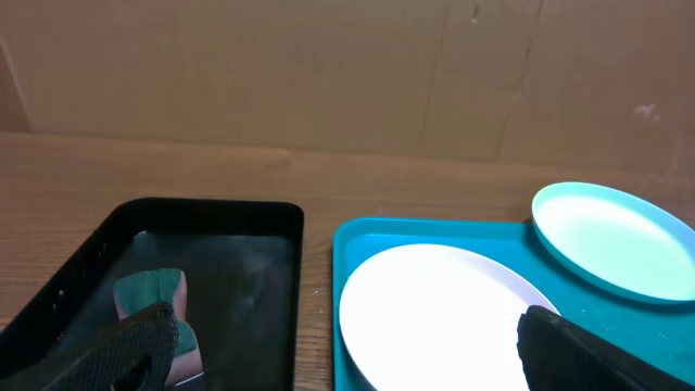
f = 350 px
the tray near 649,329 vertical offset from gripper line, gripper frame:
17.5cm down
the tray near 649,329 sideways distance from gripper:
27.2cm right
gripper advance to level with the tray near 649,329:
16.0cm
the white plate near 436,302 along-axis offset from fingertips:
17.4cm
the white plate near 436,302 lateral side vs the fingertips:
right
